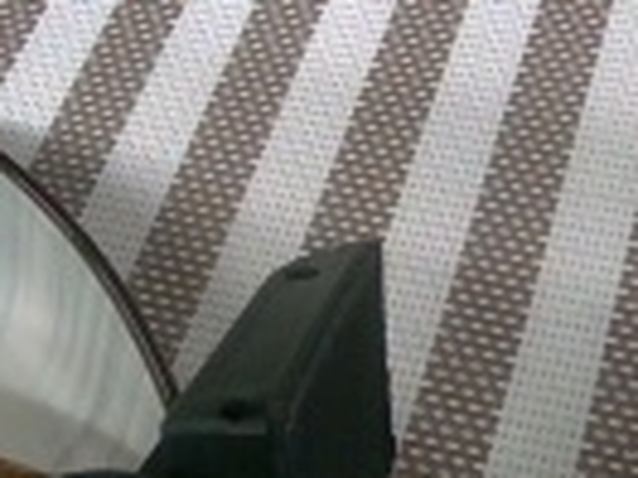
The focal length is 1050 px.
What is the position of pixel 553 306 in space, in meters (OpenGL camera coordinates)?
(0.032, -0.009, -0.142)

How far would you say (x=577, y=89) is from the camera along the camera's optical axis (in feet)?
0.519

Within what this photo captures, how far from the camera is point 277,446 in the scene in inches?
2.77

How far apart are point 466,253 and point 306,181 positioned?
27 millimetres

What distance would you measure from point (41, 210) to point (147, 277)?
0.033 m

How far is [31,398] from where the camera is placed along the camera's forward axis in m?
0.136

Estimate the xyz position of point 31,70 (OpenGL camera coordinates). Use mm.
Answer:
(-44, 27, -180)

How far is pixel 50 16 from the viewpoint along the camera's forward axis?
18.5 cm

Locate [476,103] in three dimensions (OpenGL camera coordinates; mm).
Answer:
(24, 21, -160)

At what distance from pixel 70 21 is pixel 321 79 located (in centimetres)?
4.4

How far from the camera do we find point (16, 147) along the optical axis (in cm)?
17.3

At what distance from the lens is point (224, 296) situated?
0.502 feet

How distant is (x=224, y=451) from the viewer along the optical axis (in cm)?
7.1

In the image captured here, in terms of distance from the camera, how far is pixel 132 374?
4.58 inches

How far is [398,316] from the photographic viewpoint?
0.480 ft
